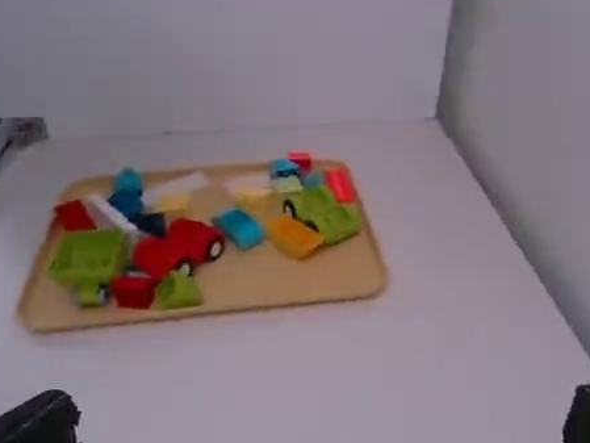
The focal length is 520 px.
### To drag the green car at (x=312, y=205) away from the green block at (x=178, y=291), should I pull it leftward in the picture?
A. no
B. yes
A

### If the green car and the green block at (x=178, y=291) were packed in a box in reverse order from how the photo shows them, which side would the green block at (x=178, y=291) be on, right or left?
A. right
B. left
A

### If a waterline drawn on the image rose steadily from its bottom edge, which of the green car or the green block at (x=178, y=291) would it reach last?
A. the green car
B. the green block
A

